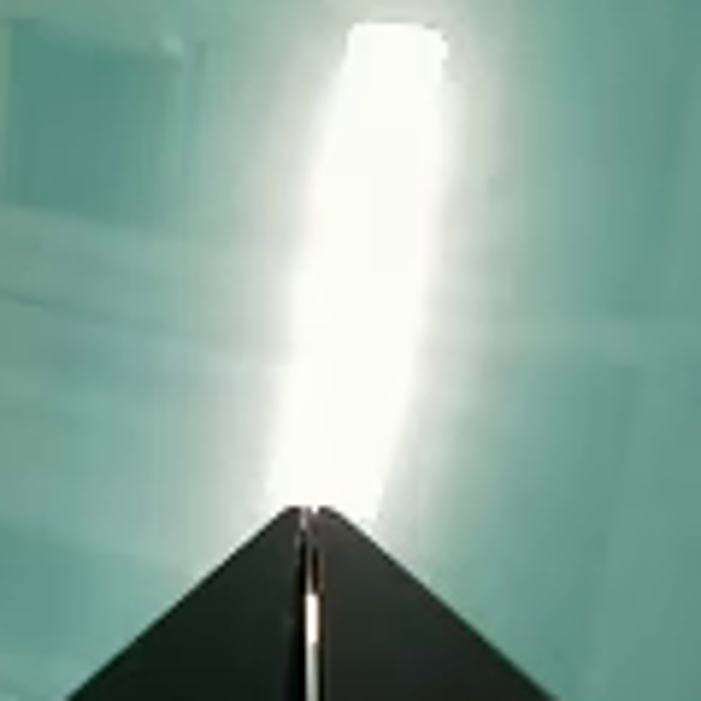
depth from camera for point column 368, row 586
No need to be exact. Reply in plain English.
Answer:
The estimated depth of point column 368, row 586 from the camera is 14 cm.
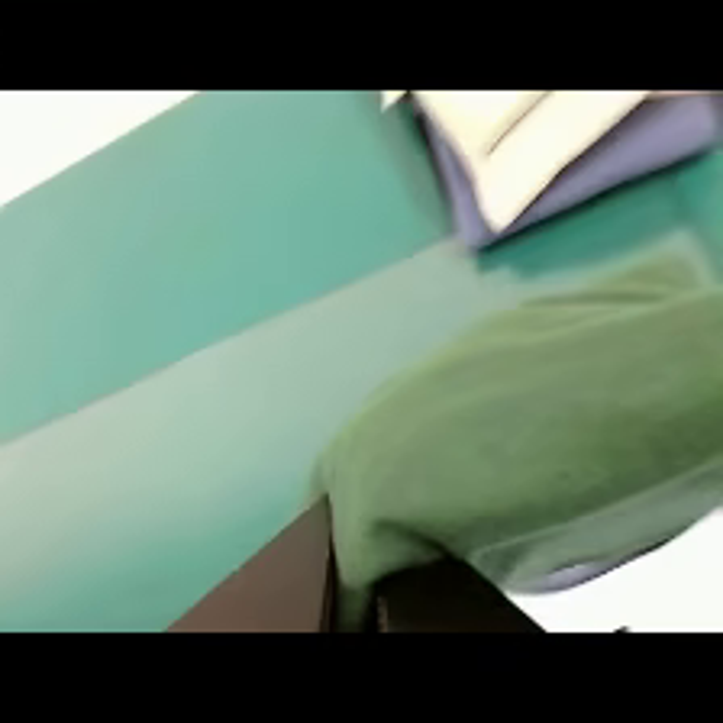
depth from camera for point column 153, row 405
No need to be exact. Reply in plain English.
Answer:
The estimated depth of point column 153, row 405 from the camera is 64 cm.
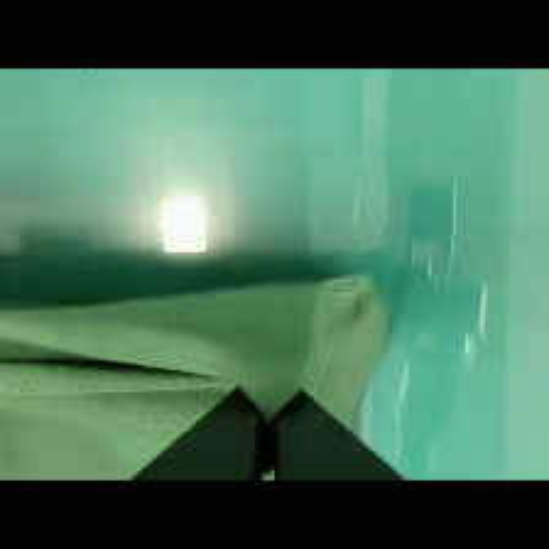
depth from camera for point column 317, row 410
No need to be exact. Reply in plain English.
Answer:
The estimated depth of point column 317, row 410 from the camera is 14 cm.
